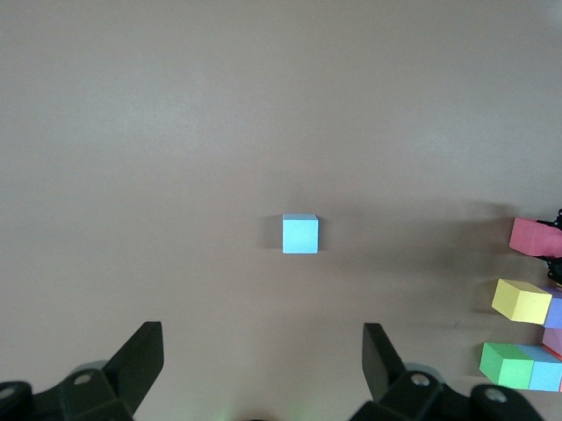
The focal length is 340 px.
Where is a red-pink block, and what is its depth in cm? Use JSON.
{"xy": [533, 239], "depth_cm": 60.8}
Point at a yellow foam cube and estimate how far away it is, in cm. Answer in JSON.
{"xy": [522, 302], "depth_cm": 61.8}
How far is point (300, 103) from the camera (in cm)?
60.8
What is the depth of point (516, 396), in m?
0.096
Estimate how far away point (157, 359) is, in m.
0.146
